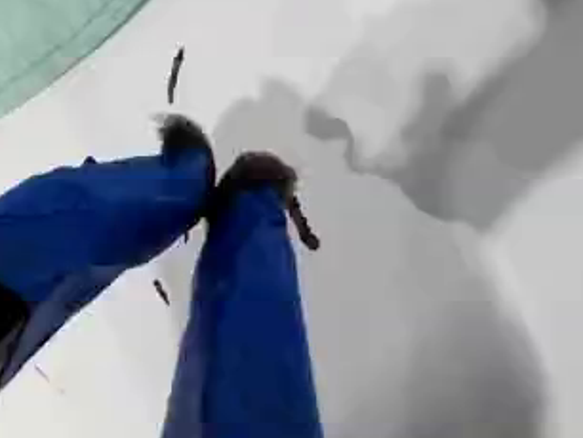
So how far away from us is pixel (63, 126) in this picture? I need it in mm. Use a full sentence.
The range from the camera to pixel (63, 126) is 222 mm.
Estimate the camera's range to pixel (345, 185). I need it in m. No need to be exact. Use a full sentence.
Relative to the camera, pixel (345, 185) sits at a depth of 0.19 m.
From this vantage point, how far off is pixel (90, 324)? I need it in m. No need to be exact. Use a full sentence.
Pixel (90, 324) is at a depth of 0.23 m.
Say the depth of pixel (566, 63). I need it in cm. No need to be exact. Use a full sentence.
The estimated depth of pixel (566, 63) from the camera is 17 cm.
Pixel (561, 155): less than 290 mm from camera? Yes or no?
Yes.
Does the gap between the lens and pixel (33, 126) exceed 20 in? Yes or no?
No.
